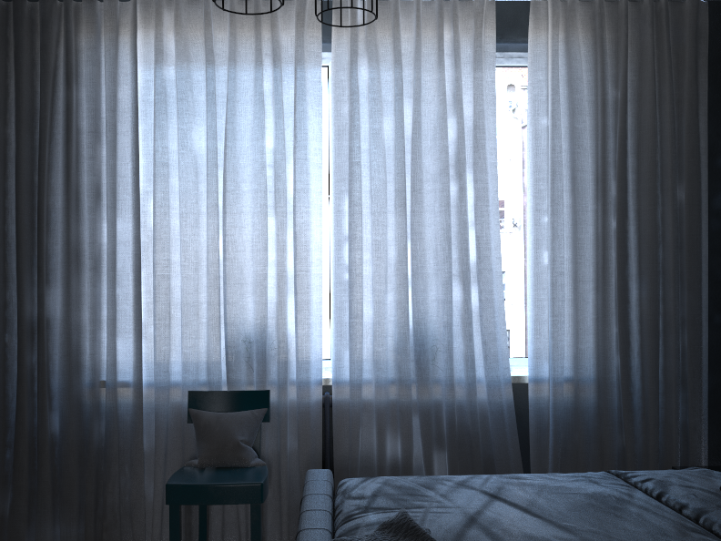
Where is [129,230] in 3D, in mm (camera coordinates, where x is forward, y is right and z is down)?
(4108, -1174, -201)

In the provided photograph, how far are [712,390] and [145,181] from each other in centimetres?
322

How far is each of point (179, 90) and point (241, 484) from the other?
1962mm

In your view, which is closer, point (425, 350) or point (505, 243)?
point (425, 350)

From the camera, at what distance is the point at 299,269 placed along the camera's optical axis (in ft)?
13.4

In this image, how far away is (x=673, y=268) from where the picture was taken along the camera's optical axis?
4116 millimetres

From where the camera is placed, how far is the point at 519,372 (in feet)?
14.3

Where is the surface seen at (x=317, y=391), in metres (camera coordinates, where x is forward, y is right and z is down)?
(4.12, -0.22, 0.62)

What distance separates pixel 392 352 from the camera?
412cm

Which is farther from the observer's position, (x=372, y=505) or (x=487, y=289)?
(x=487, y=289)

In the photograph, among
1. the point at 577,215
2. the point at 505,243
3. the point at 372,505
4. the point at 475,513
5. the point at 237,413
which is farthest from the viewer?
the point at 505,243

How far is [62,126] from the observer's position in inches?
161

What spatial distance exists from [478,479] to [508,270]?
1818mm

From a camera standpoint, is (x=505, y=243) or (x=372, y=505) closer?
(x=372, y=505)

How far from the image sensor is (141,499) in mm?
4056

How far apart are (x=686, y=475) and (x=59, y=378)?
9.63 ft

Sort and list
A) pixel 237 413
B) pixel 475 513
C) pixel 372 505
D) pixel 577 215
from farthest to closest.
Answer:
1. pixel 577 215
2. pixel 237 413
3. pixel 372 505
4. pixel 475 513

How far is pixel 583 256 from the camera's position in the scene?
412cm

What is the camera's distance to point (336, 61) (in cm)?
414

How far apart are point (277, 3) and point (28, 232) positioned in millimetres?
1713

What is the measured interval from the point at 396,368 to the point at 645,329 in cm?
130

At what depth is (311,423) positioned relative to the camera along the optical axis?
4080 mm

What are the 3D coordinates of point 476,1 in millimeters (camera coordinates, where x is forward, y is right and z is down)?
(4114, 589, -1366)
